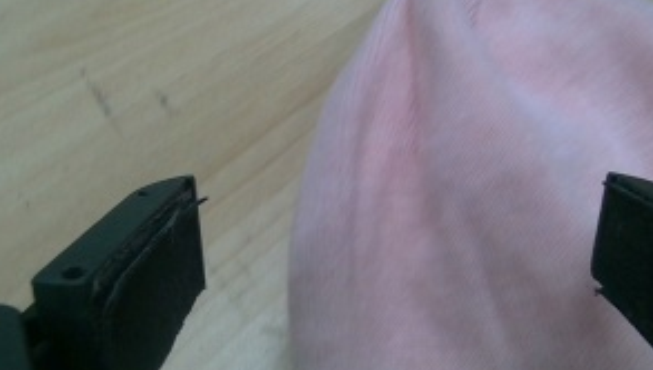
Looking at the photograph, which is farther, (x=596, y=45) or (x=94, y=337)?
(x=596, y=45)

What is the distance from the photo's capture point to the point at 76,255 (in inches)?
2.78

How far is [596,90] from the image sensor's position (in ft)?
0.605

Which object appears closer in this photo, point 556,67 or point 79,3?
point 556,67

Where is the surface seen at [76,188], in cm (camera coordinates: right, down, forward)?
(-9.5, 0.1, 18.8)

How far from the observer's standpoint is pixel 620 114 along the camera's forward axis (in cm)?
17.9

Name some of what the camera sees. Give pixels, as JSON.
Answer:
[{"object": "pink beanie", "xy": [495, 128]}]

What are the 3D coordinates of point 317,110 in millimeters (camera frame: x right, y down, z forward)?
(-3, -30, 194)

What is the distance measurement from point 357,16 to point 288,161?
3.07 inches

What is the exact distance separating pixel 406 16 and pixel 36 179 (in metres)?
0.162

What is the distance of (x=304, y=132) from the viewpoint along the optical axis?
19.0cm

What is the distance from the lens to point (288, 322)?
0.159 meters

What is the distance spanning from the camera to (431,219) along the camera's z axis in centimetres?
16.5

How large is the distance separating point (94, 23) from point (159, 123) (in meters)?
0.071

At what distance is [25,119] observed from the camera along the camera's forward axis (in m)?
0.205

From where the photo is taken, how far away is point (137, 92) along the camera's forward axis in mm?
206

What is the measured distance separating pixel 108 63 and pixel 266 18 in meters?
0.072

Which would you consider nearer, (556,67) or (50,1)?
(556,67)
